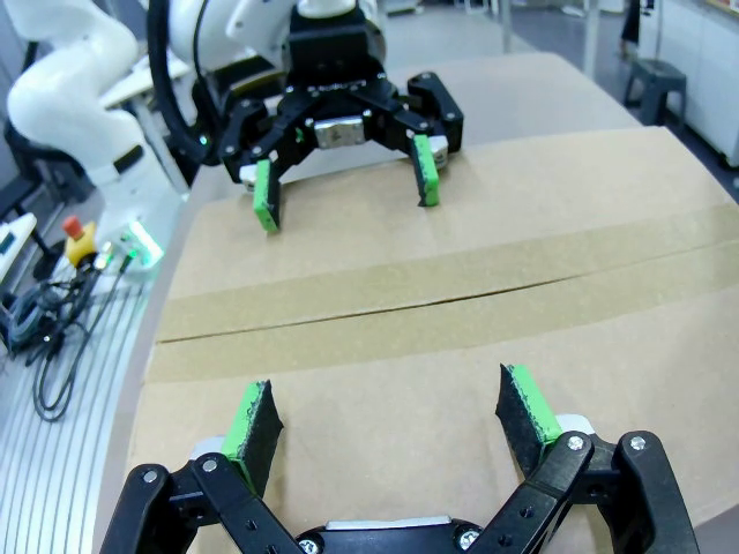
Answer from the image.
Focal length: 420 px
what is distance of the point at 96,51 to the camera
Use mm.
388 mm.
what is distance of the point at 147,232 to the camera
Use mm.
503 mm.
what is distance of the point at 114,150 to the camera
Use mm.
439 mm.
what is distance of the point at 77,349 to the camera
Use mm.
489 mm.
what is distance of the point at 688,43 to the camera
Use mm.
1369 mm.
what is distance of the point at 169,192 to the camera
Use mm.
519 mm.
